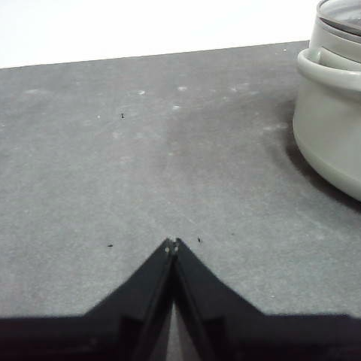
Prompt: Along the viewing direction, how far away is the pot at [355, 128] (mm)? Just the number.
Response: 255

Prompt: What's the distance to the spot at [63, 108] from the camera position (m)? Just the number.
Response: 0.507

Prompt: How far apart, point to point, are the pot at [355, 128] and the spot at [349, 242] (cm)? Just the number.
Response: 8.8

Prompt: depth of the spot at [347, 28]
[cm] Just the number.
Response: 24.9

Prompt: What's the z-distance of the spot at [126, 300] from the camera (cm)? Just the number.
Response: 8.4

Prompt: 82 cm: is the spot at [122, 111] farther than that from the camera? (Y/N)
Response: N

